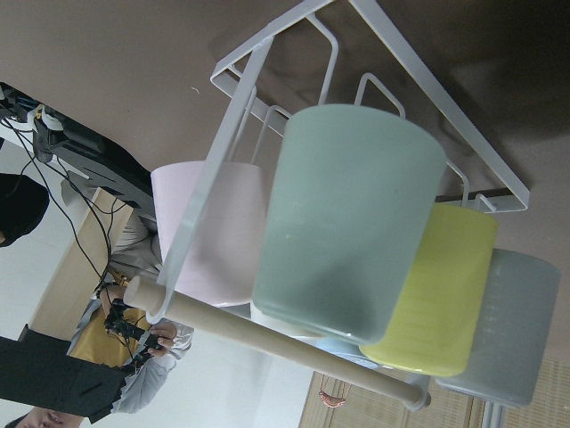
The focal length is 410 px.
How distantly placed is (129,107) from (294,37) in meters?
0.22

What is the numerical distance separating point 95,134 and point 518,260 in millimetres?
463

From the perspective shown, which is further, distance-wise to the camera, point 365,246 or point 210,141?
point 210,141

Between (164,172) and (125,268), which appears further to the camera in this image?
(125,268)

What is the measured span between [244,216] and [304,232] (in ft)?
0.32

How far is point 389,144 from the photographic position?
15.5cm

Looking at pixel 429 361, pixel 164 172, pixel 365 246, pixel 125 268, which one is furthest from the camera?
pixel 125 268

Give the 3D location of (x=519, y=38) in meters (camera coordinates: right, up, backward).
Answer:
(0.115, 0.087, -0.202)

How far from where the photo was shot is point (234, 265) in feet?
0.79

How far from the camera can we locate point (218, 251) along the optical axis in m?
0.24

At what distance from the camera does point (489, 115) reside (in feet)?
0.85

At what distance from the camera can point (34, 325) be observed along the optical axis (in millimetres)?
955

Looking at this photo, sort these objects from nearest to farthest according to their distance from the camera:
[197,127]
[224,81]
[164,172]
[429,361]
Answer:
[429,361]
[164,172]
[224,81]
[197,127]

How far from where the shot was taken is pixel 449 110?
25.1 centimetres

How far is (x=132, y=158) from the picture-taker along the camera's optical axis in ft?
1.76

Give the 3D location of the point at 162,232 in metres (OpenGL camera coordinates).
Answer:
(-0.075, -0.010, -0.252)

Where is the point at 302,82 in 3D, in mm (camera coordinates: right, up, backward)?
(12, 93, -287)

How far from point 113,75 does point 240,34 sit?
15.5cm

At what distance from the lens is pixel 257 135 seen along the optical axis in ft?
1.24

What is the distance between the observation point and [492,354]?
0.762 feet

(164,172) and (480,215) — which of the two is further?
(164,172)

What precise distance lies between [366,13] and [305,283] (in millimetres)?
138

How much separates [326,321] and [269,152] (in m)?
0.27
